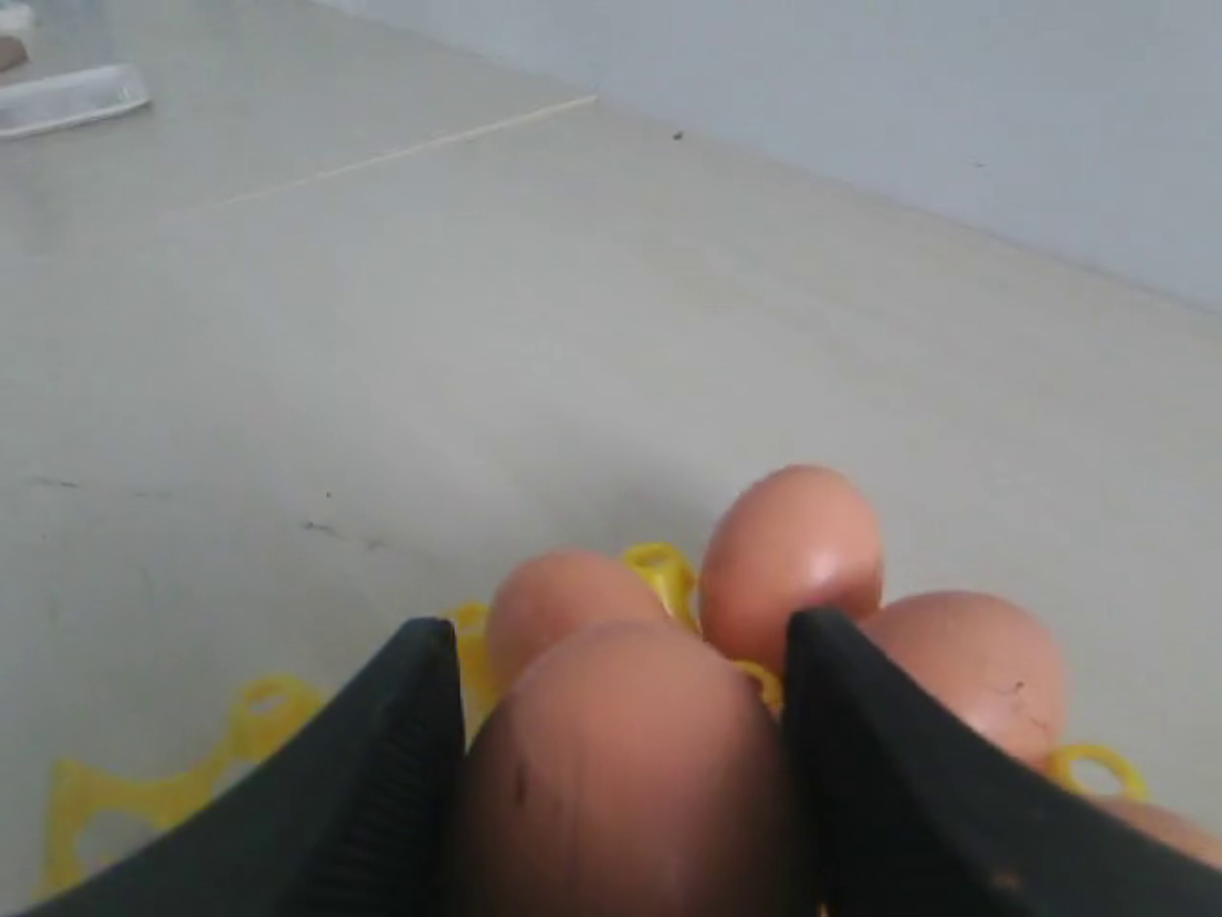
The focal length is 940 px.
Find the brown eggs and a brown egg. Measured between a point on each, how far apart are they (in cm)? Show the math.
Brown eggs: pixel (791, 545), depth ≈ 21.5 cm
Brown egg: pixel (621, 784), depth ≈ 9.0 cm
Difference across the image ≈ 4.1 cm
Depth difference = 21.5 − 9.0 = 12.5 cm
Total distance = √(difference across the image² + depth difference²) = √(4.1² + 12.5²) = 13.2 cm
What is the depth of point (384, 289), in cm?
48.5
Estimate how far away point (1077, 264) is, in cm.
43.5
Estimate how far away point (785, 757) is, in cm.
10.6
